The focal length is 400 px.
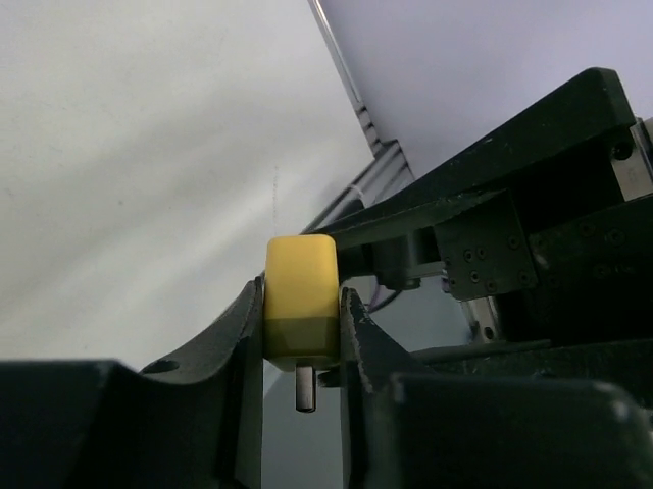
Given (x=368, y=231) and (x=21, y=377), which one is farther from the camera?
(x=368, y=231)

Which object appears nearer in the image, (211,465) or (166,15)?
(211,465)

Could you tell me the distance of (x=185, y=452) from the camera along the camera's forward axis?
6.0 cm

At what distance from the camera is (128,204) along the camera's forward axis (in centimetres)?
33.3

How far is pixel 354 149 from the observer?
0.609m

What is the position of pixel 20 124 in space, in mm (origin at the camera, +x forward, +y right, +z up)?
(280, -216, 87)

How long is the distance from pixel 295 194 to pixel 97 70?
0.793 ft

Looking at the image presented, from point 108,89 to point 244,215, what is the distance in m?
0.168

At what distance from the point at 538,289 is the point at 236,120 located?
14.45 inches

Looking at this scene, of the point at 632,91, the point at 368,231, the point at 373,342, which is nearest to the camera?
the point at 373,342

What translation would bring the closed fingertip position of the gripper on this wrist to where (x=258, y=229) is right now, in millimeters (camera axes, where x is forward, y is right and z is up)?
(294, -68, 37)

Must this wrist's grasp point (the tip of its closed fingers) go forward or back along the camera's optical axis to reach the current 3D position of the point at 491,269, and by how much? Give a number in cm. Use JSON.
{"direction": "forward", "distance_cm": 2.1}

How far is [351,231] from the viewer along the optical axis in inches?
6.32

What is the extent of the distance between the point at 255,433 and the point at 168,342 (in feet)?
0.888

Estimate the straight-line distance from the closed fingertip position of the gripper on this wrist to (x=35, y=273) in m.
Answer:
0.235

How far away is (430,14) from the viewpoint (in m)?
0.567

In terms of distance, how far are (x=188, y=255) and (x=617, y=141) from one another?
13.13 inches

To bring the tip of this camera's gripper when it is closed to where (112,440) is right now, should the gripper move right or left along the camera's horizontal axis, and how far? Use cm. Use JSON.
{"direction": "left", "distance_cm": 1.6}

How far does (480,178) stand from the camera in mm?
140

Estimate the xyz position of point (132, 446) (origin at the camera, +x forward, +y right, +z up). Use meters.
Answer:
(0.047, -0.023, -0.024)

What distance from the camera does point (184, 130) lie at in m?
0.382

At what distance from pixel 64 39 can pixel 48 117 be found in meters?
0.068

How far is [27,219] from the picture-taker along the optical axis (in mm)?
276

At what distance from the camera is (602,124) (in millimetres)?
118

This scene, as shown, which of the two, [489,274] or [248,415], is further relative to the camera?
[489,274]

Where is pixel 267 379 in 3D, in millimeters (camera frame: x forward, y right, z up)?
(428, -61, -142)

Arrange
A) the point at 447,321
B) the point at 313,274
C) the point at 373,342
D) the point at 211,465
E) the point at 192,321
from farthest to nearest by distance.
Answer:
the point at 447,321 > the point at 192,321 > the point at 313,274 > the point at 373,342 > the point at 211,465
